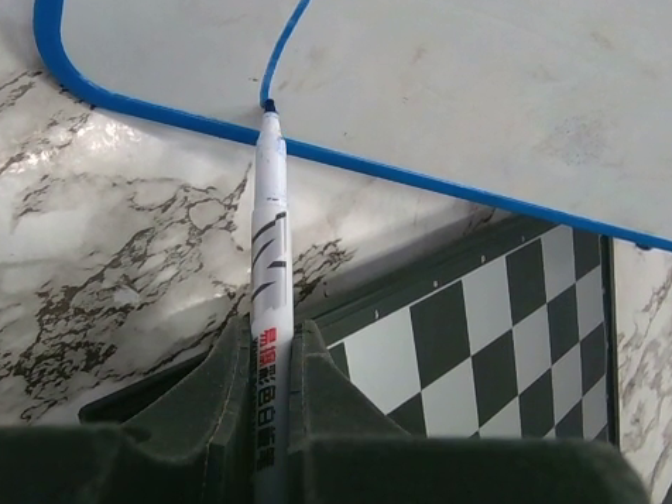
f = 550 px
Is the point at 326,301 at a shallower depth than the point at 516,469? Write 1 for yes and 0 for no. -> 0
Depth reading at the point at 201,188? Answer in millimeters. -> ~169 mm
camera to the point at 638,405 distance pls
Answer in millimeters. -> ~467 mm
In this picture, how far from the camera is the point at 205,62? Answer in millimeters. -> ~140 mm
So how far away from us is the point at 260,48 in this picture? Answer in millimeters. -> ~140 mm
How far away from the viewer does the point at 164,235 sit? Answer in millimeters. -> ~162 mm
